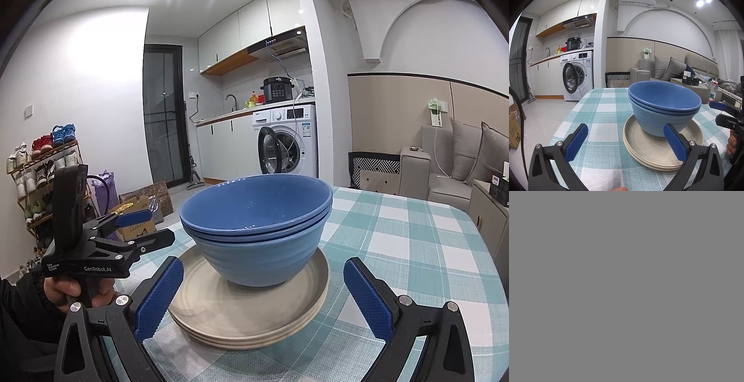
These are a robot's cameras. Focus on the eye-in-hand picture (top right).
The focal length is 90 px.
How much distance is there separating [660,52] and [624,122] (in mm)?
1994

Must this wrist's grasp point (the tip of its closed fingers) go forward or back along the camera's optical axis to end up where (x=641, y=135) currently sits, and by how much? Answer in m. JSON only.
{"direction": "forward", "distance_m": 0.067}

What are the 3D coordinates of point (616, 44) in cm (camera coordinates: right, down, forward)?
(-20.3, -110.9, 166.0)

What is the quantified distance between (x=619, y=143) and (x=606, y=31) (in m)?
1.85

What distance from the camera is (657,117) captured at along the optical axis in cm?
12.9

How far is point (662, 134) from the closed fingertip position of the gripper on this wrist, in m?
0.08

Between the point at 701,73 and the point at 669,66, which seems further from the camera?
the point at 701,73

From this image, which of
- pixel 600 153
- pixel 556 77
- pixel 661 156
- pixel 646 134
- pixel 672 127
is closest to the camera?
pixel 672 127

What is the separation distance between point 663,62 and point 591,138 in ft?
5.75

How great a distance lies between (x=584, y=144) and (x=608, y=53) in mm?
1880

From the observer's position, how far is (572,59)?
1167 mm

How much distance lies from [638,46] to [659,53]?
49.6 cm

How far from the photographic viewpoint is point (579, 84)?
1340 mm

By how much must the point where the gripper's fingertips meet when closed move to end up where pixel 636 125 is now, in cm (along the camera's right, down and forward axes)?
(2.9, 3.9, 10.2)

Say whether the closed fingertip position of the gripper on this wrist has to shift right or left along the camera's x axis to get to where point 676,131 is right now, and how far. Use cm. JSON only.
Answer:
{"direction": "right", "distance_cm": 5.8}

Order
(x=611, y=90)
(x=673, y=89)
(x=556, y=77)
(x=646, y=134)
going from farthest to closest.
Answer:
(x=556, y=77) > (x=611, y=90) > (x=673, y=89) > (x=646, y=134)

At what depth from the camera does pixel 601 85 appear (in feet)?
4.79

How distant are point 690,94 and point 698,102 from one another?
0.169ft

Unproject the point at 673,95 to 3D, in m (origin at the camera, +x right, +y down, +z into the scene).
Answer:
(0.136, -0.006, 0.236)

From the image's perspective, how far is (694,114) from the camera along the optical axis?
12.0 centimetres

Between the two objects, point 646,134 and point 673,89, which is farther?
point 673,89

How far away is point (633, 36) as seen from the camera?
1640 mm

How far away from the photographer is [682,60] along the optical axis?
1.83 metres

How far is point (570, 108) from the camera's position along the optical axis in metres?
1.23

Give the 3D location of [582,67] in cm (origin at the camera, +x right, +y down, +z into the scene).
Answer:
(-67.6, -47.2, 124.3)

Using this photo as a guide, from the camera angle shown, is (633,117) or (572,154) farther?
(633,117)

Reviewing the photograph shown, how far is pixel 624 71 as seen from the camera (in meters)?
1.87
